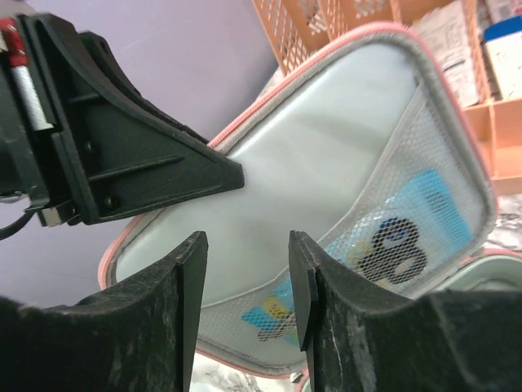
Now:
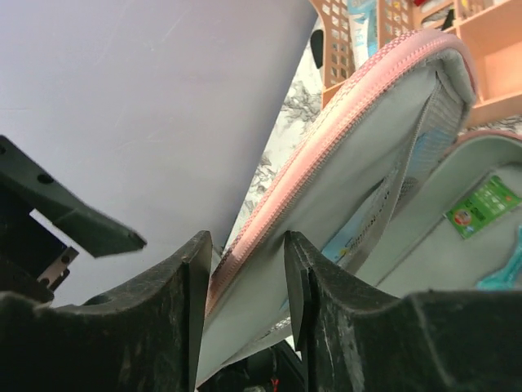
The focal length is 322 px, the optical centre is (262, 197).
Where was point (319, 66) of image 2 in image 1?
hidden
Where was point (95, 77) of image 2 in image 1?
hidden
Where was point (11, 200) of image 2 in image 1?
moved
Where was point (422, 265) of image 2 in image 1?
hidden
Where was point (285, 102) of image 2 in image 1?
hidden
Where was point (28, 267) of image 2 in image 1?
moved
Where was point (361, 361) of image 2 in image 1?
on the gripper
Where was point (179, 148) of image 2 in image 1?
hidden
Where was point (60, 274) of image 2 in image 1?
moved
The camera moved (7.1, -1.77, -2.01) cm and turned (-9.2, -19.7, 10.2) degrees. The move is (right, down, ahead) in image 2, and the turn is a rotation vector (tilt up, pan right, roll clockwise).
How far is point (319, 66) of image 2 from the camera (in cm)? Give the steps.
Same point in image 1: hidden, so can't triangulate
Estimated depth: about 48.5 cm
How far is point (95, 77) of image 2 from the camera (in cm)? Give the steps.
Same point in image 1: hidden, so can't triangulate
Estimated depth: about 49.4 cm
